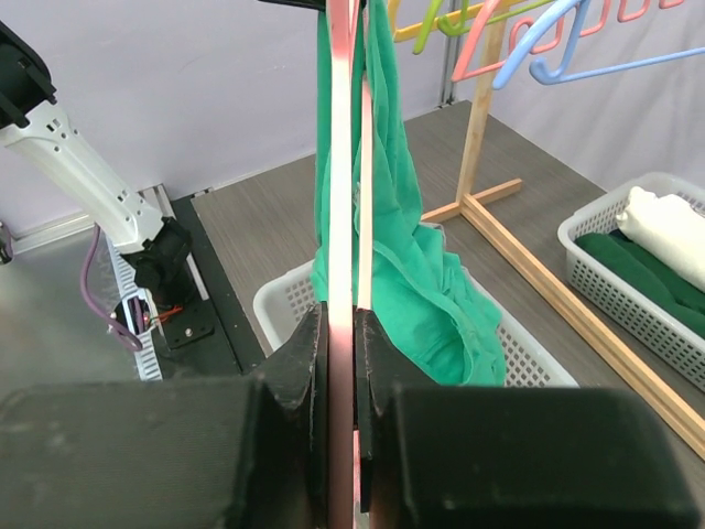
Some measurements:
The camera sees the spot at pixel <207, 248> at a depth of 77.8 centimetres.
Out of the spot at pixel <18, 243> and the spot at pixel <78, 23>, the one further from the camera is the spot at pixel <18, 243>.
A straight line from the spot at pixel <207, 248> to the spot at pixel <582, 170> would be 74.2 centimetres long.
The distance between the lens and the spot at pixel <479, 125> is 65.7 centimetres.
The spot at pixel <315, 122> appears at a camera distance of 96.9 centimetres.
The spot at pixel <582, 170> lies at roughly 85.6 centimetres from the camera.
From the lens, the spot at pixel <519, 195> is about 82.4 centimetres away.
